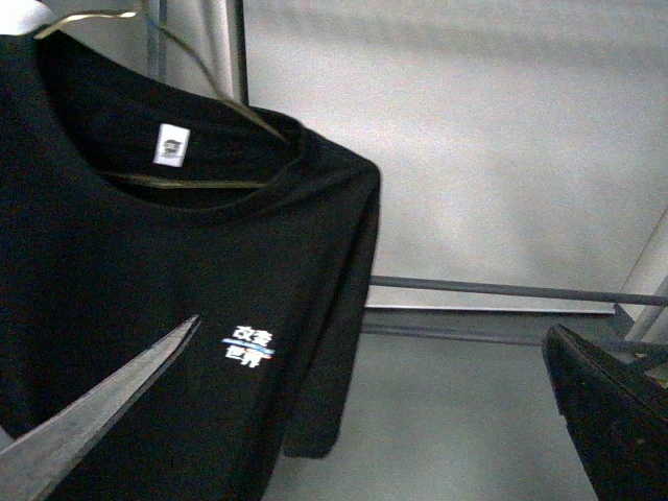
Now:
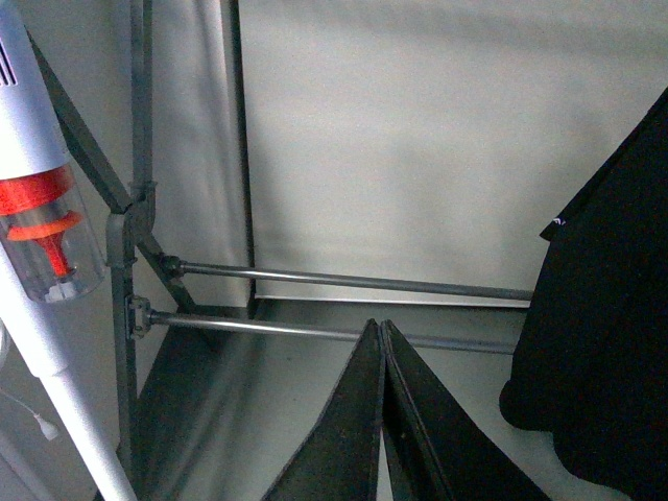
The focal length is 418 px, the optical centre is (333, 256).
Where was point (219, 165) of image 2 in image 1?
hidden
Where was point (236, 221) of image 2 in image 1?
hidden
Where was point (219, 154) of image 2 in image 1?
hidden
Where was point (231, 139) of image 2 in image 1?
hidden
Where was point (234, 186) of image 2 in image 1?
hidden
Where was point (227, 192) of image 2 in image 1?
hidden
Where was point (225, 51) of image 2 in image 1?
[229, 62]
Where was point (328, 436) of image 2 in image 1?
on the gripper
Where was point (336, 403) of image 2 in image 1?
on the gripper
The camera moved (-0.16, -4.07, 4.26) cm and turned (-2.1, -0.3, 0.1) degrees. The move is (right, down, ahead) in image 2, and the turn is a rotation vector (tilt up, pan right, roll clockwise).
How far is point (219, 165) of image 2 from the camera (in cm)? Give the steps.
Match in image 1: hidden, so can't triangulate
Depth by eye ~ 117.9 cm
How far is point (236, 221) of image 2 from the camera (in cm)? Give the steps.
Match in image 1: hidden, so can't triangulate
Depth by eye ~ 127.9 cm
